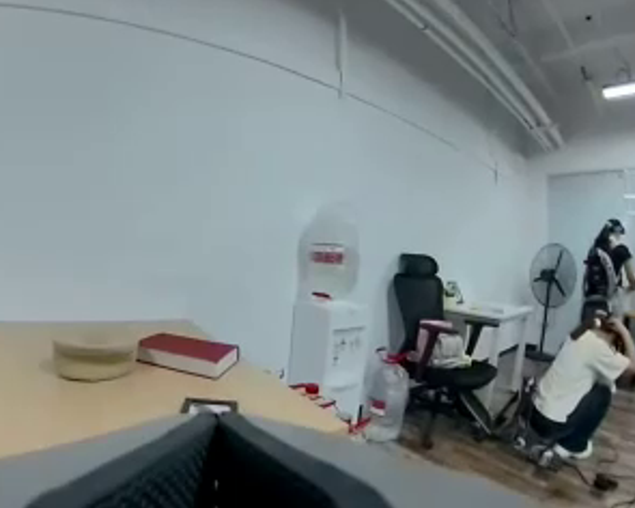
Input: What's the depth to the spot at pixel (205, 392)?
Output: around 69 cm
Input: What's the depth to the spot at pixel (392, 125)?
Output: around 244 cm
Input: What's the depth to the spot at pixel (369, 87)?
Output: around 227 cm
Input: What's the depth to the spot at pixel (153, 125)?
Output: around 128 cm
Input: What's the depth to the spot at pixel (16, 117)?
Output: around 87 cm
Input: What's the depth to the spot at pixel (448, 418)?
Output: around 238 cm
